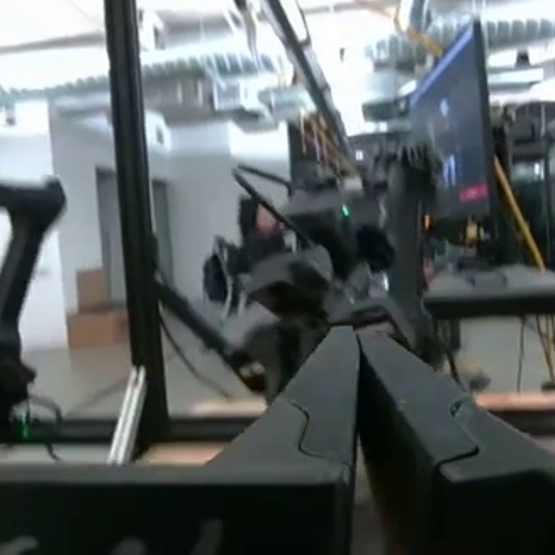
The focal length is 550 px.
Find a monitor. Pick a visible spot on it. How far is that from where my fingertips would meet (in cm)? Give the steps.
Where the fingertips would meet: at (361, 346), depth ≈ 10.9 cm
Monitor: at (450, 99), depth ≈ 127.4 cm
Forward = object depth − fingertip depth = 127.4 − 10.9 = 116.5 cm
Right of the fingertips ≈ 32.0 cm
Down from the fingertips ≈ -37.3 cm
Straight-line distance = √(forward² + right² + down²) = √(116.5² + 32.0² + (-37.3)²) = 126.4 cm
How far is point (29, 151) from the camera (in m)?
5.115
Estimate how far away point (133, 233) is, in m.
0.770
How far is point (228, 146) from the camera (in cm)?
494.6
